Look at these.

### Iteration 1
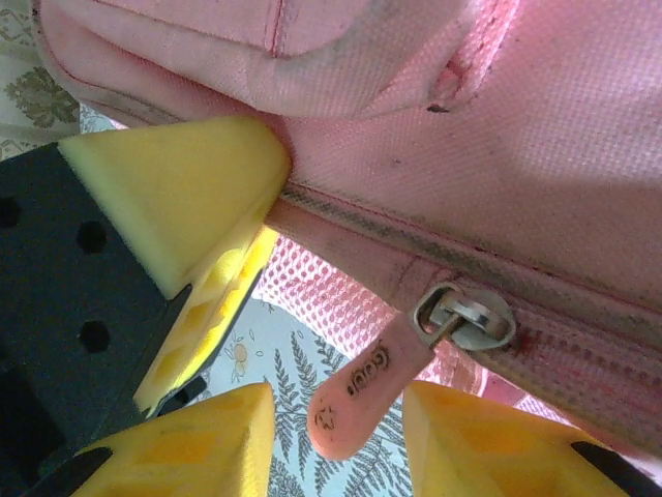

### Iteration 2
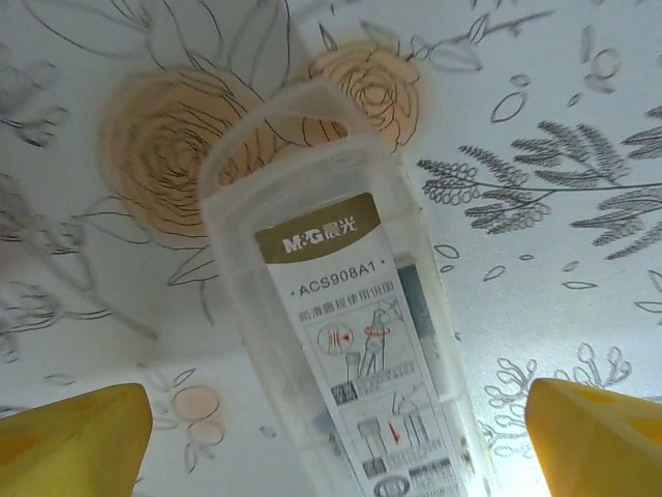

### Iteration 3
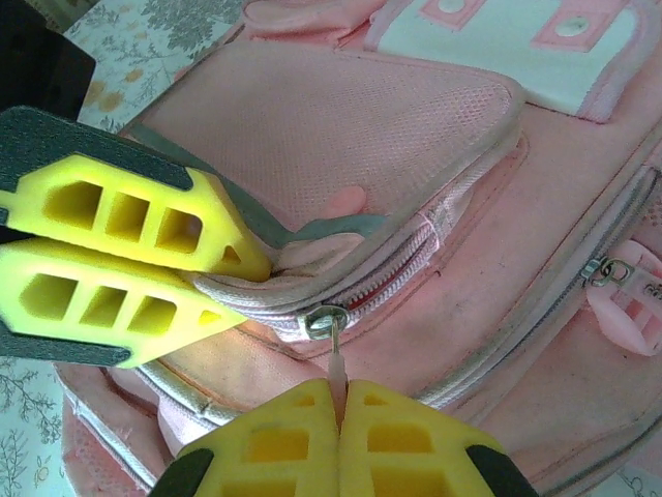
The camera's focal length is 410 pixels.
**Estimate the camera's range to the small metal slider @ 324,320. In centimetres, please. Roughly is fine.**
I'd say 10 cm.

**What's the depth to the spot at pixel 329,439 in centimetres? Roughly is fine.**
7 cm.

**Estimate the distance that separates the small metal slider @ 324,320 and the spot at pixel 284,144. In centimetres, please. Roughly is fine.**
I get 9 cm.

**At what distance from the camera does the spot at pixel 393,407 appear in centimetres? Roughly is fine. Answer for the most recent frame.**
I'd say 8 cm.

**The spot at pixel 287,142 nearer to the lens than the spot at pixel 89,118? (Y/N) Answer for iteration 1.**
Y

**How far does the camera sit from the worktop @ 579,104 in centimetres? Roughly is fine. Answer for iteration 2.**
Looks like 9 cm.

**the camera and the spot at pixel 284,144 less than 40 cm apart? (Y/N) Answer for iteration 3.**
Y

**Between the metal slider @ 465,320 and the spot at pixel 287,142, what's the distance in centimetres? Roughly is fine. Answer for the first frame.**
5 cm or so.

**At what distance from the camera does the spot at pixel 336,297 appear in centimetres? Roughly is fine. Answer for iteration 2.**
Roughly 8 cm.

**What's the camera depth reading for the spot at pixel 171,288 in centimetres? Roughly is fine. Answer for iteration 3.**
Close to 10 cm.

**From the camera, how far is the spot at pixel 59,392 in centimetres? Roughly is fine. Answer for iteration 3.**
I'd estimate 28 cm.

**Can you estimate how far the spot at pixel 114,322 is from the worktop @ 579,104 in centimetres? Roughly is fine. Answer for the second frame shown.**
My estimate is 12 cm.

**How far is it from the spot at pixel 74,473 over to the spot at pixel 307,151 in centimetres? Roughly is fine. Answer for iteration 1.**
7 cm or so.

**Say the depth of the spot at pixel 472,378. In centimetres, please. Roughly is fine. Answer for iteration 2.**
Looks like 11 cm.

